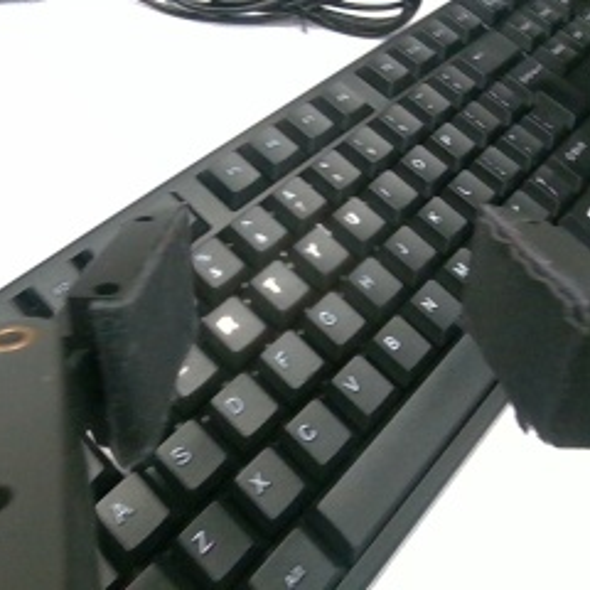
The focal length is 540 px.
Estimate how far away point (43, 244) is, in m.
0.180
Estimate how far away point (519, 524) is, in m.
0.159
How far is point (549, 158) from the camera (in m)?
0.207
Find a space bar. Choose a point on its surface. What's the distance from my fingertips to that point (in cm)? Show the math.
Where the fingertips would meet: at (318, 272), depth ≈ 10.8 cm
Space bar: at (355, 510), depth ≈ 13.7 cm
Forward = object depth − fingertip depth = 13.7 − 10.8 = 2.9 cm
Right of the fingertips ≈ 1.1 cm
Down from the fingertips ≈ 6.0 cm
Distance = √(forward² + right² + down²) = √(2.9² + 1.1² + 6.0²) = 6.8 cm
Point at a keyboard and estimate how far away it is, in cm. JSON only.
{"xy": [340, 401], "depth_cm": 15.1}
